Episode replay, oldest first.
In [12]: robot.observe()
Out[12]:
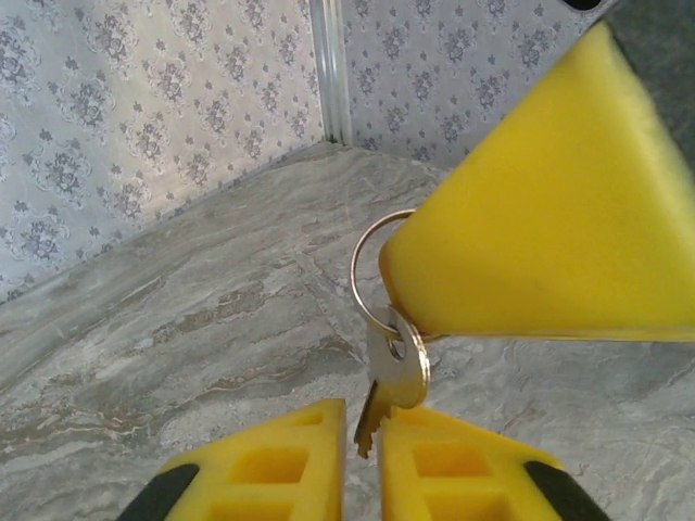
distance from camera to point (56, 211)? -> 51.5 centimeters
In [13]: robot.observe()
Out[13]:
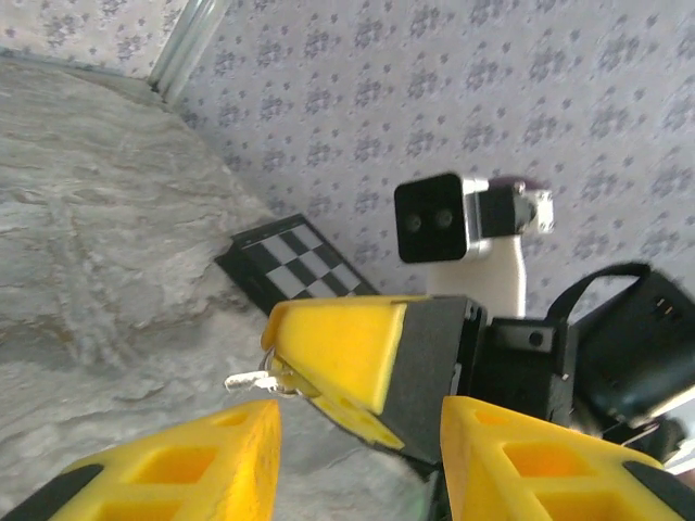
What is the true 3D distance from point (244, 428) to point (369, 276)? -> 60.5 centimeters
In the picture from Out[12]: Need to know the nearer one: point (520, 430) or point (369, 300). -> point (520, 430)
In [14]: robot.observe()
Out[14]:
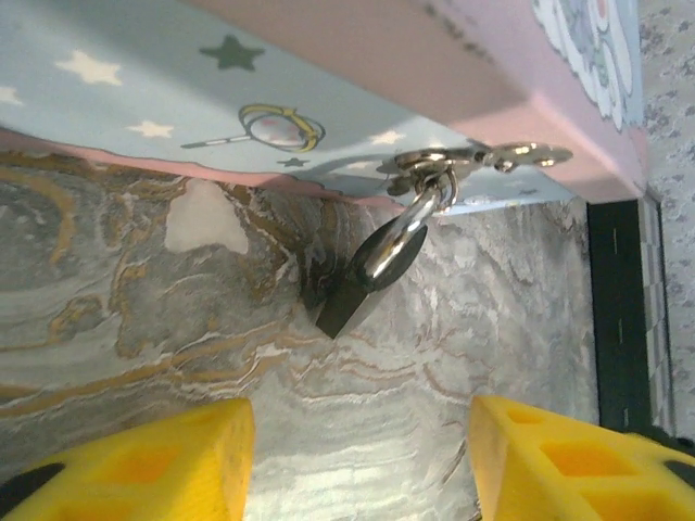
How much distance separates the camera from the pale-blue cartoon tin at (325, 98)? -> 5.9 centimeters
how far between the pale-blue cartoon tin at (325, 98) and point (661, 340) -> 52.5 centimeters
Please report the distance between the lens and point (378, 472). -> 14.6 centimeters
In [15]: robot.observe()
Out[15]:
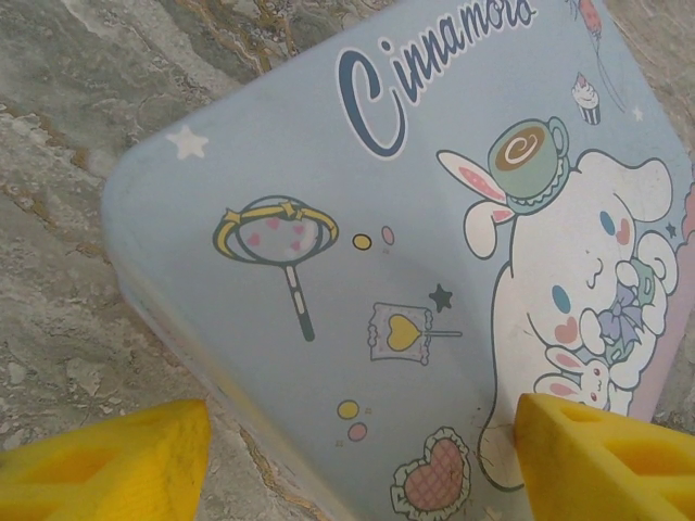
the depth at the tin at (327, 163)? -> 8.1 centimeters
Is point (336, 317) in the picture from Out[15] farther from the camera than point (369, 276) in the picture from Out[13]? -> no
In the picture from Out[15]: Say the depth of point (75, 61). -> 13.3 centimeters
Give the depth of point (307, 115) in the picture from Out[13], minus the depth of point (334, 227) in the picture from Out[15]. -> 58.9 centimeters
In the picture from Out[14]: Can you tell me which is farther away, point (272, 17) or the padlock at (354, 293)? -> the padlock at (354, 293)
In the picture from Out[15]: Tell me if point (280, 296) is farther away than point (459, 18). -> no
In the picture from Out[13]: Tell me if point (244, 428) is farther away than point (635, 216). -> no
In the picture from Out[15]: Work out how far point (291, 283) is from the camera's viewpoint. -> 7.5 centimeters
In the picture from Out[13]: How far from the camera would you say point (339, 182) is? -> 66.7 centimeters
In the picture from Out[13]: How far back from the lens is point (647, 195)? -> 48.6 centimeters
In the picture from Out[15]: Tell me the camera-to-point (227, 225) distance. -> 7.1 centimeters
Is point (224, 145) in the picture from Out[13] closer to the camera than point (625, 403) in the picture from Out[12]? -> no
